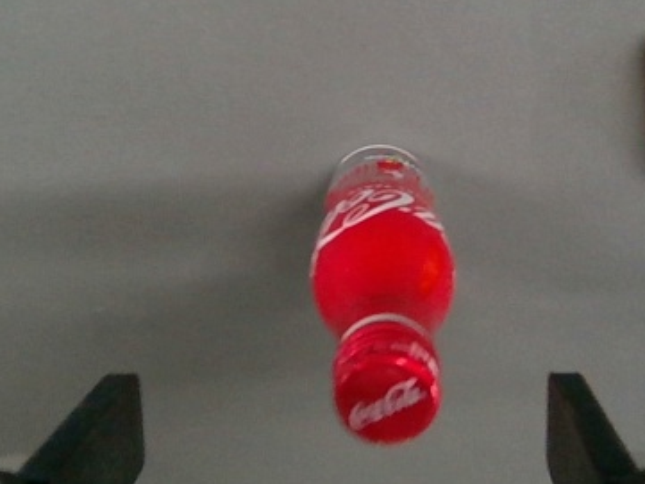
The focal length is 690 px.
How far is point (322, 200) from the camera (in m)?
0.346
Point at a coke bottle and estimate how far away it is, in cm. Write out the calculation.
Pixel: (381, 258)
Opposite edges: (315, 293), (452, 293)
Size in pixels = 452 − 315 = 137 px
Physical size ≈ 4.2 cm
Distance = focal length × physical size ÷ size in pixels = 690 × 4.2 ÷ 137 = 21.2 cm
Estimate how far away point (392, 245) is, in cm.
20.6
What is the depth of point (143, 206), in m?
0.342
